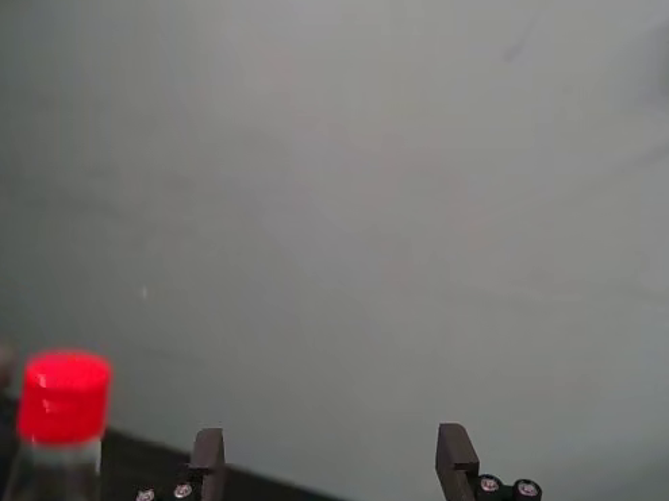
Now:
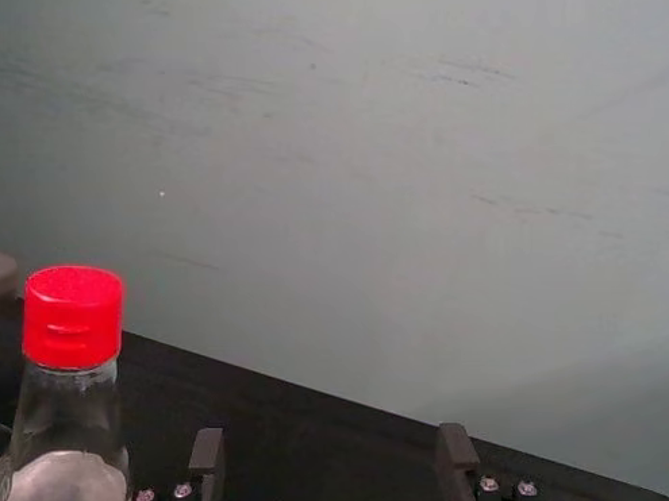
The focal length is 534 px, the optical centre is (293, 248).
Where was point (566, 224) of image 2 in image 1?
[530, 315]
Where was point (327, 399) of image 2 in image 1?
[303, 491]
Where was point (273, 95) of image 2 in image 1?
[251, 198]
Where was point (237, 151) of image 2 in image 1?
[217, 250]
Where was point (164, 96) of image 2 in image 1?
[149, 199]
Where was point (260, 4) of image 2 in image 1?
[239, 119]
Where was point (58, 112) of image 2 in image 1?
[48, 214]
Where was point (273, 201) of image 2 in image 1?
[252, 297]
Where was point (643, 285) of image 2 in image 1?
[608, 373]
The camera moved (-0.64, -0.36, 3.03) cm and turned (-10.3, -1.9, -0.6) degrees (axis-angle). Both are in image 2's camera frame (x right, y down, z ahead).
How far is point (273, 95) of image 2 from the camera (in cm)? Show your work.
Same point in image 1: (251, 198)
Lens distortion: small
With the camera's turn undone = (251, 198) rotated by (10.3, 1.9, 0.6) degrees = (269, 98)
Parallax in x = 269 − 273 = -4 px, too small to triangulate
Depth by eye ≈ 67.8 cm
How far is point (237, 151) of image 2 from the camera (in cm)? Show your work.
Same point in image 1: (217, 250)
Lens distortion: small
With the camera's turn undone = (217, 250) rotated by (10.3, 1.9, 0.6) degrees = (234, 152)
Parallax in x = 234 − 237 = -3 px, too small to triangulate
Depth by eye ≈ 71.1 cm
